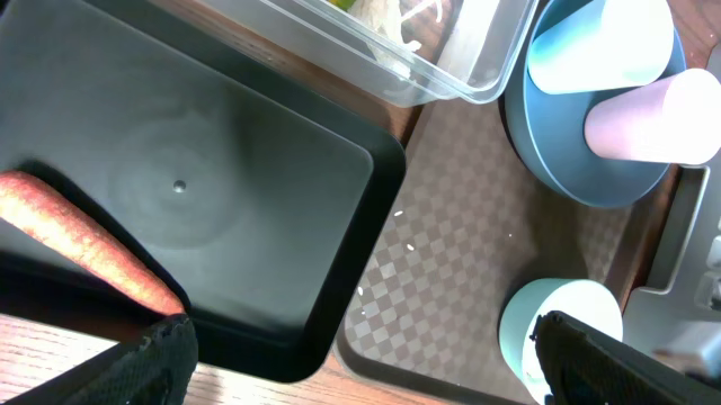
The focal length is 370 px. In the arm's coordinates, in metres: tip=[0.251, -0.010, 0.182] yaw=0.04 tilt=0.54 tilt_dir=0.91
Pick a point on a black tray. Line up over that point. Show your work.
Black tray: at (237, 178)
Where the gripper would land: (269, 234)
Gap right in the picture: about -0.023 m
Gap up in the picture: about 0.042 m
Picture right, in the arm's axes = (cos(yaw), sin(yaw)) = (cos(0.04), sin(0.04)) = (0.999, 0.040)
Picture up, in the arm's axes = (-sin(yaw), cos(yaw)) = (-0.040, 0.999)
Move = gap right * picture right + gap up * picture up = -0.023 * (0.999, 0.040) + 0.042 * (-0.040, 0.999) = (-0.025, 0.041) m
New position = tip + move = (0.251, -0.010) + (-0.025, 0.041) = (0.226, 0.031) m
Length of the move = sqrt((-0.025)^2 + 0.041^2) = 0.048 m
Lined up before moving (within 0.02 m)? 0.048 >= 0.02, so no
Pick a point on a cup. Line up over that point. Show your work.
Cup: at (604, 50)
Where the gripper would land: (269, 234)
Gap right in the picture: about 0.227 m
Gap up in the picture: about 0.139 m
Picture right, in the arm's axes = (cos(yaw), sin(yaw)) = (cos(0.04), sin(0.04)) = (0.999, 0.040)
Picture up, in the arm's axes = (-sin(yaw), cos(yaw)) = (-0.040, 0.999)
Move = gap right * picture right + gap up * picture up = 0.227 * (0.999, 0.040) + 0.139 * (-0.040, 0.999) = (0.221, 0.148) m
New position = tip + move = (0.251, -0.010) + (0.221, 0.148) = (0.472, 0.138) m
Length of the move = sqrt(0.221^2 + 0.148^2) = 0.266 m
Lined up before moving (within 0.02 m)? 0.266 >= 0.02, so no
